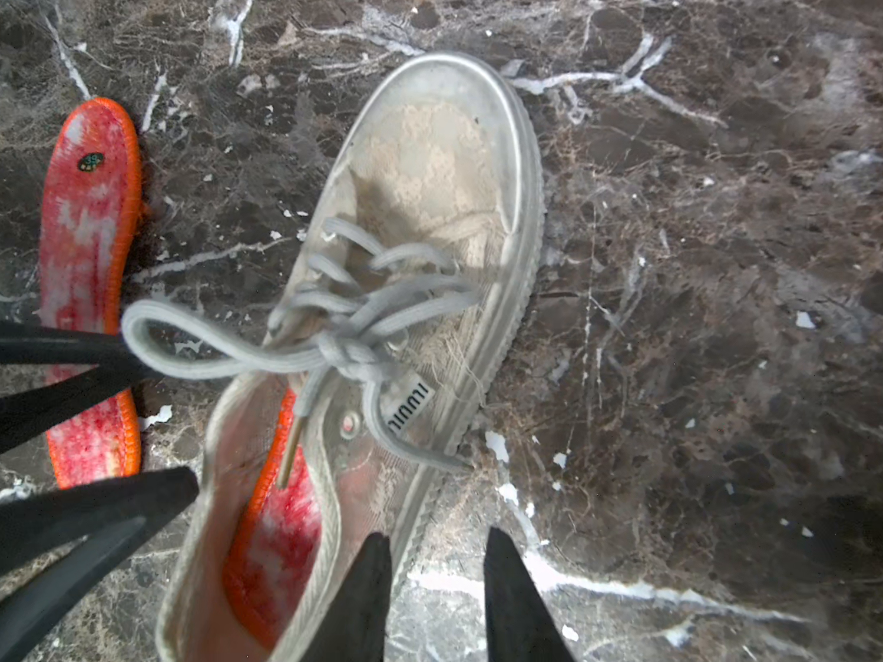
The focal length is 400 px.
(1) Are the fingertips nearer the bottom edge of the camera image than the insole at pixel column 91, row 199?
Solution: Yes.
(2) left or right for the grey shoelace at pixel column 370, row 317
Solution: Left, as far as I can tell.
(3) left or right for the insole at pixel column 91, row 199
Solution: Left, as far as I can tell.
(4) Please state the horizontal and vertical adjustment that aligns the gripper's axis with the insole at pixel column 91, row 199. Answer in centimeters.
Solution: It's 20.7 cm to the left and 4.1 cm up.
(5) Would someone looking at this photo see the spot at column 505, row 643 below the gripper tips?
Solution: Yes.
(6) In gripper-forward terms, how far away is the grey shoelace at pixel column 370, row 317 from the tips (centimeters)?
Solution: About 4.5 cm.
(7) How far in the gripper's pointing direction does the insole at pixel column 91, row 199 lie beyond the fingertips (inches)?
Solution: About 7.0 in along the axis.
